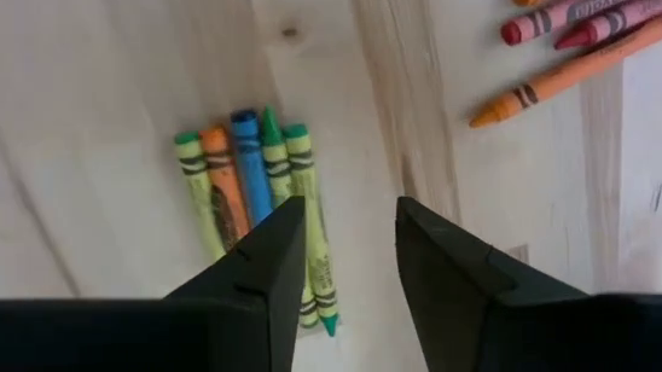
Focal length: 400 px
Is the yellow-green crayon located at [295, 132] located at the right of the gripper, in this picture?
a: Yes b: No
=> b
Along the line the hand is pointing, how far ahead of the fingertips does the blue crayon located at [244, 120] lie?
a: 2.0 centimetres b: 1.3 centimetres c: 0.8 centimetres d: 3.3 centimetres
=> d
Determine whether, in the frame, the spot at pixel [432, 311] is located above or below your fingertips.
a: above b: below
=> b
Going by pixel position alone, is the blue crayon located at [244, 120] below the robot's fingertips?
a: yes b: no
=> b
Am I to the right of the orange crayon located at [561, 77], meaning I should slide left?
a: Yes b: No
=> b
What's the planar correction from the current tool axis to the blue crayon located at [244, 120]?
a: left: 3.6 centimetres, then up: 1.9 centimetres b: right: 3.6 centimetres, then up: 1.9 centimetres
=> a
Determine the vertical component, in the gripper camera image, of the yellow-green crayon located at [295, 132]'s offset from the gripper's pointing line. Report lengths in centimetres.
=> up: 1.4 centimetres
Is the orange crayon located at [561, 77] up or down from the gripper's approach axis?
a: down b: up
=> b
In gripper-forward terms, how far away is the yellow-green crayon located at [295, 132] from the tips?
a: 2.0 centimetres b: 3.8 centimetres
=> b
